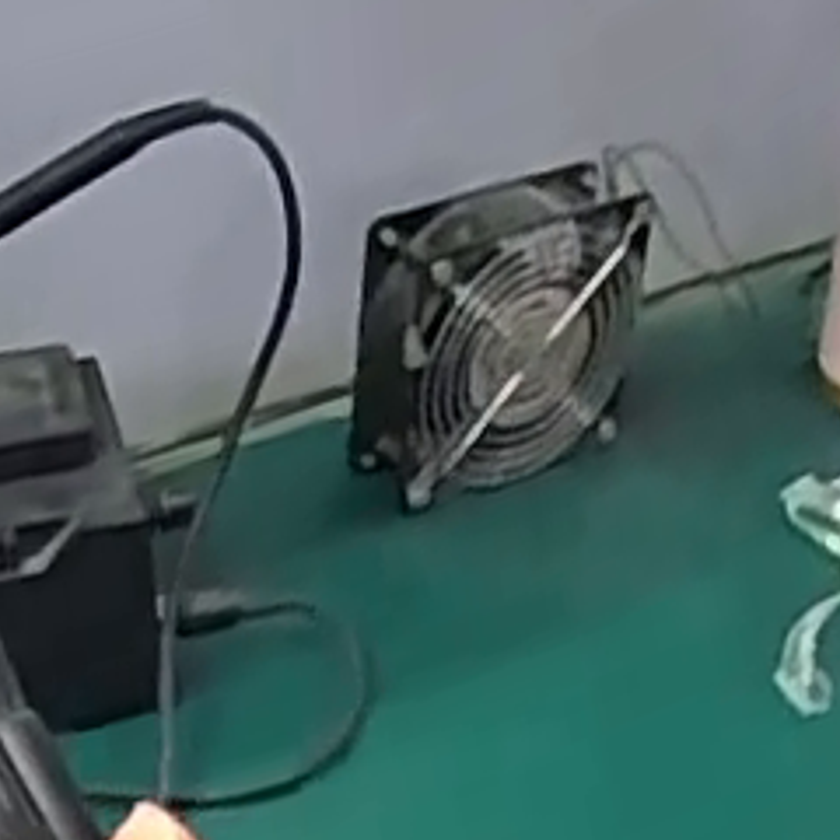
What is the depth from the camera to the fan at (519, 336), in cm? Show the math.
Edges: (497, 184), (495, 491)
Real size across the line of sight ≈ 12.7 cm
Size in pixels = √((497 - 495)² + (491 - 184)²) = 307 px
Focal length ≈ 2040 px
Distance from the camera = focal length × real size / size in pixels = 2040 × 12.7 / 307 = 84.4 cm
